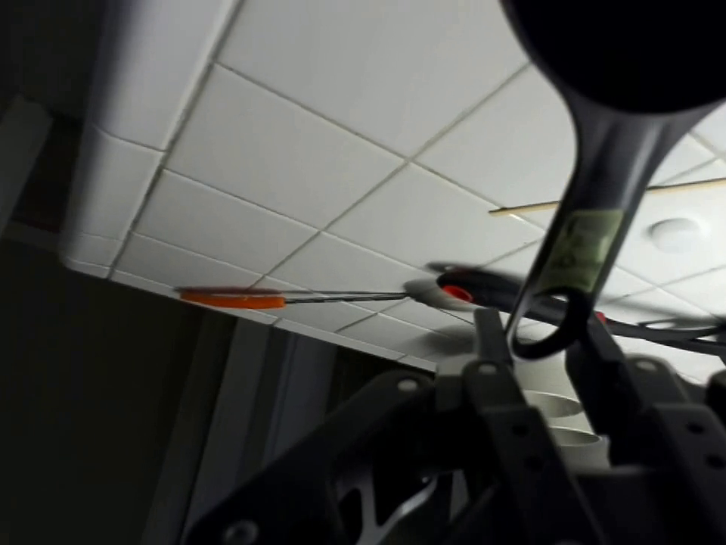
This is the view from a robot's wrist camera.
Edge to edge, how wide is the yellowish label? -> 13 mm
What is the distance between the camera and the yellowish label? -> 126 mm
